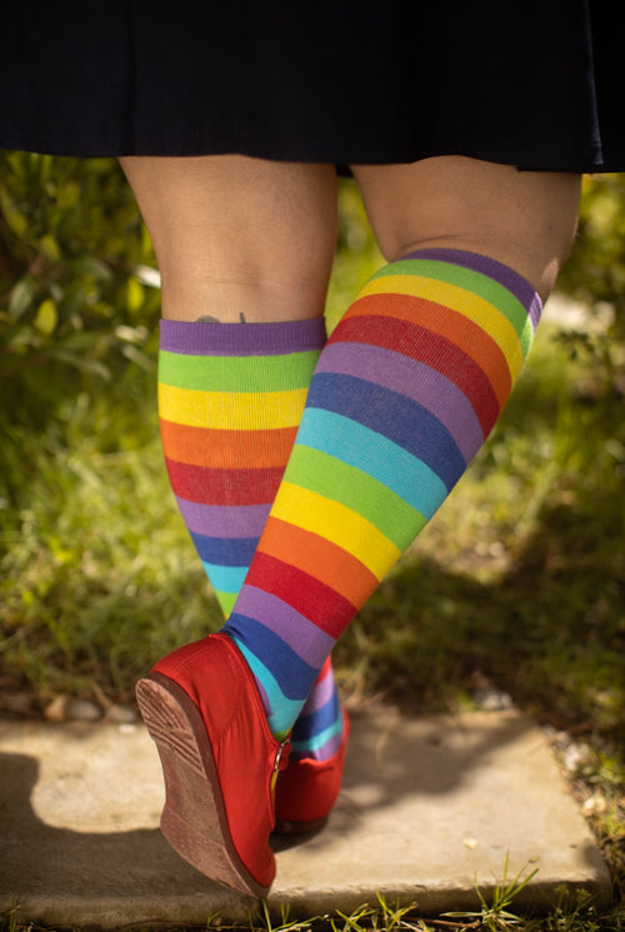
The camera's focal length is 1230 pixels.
Q: 6 inches wide hole, the red shoe located at (214, 762) pass or not
A) Yes
B) No
A: A
Q: How far into the scene is the shoe sole located at (191, 786), counting from the camera?
A) 140.5 inches
B) 275.1 inches
C) 36.6 inches
D) 71.8 inches
A: C
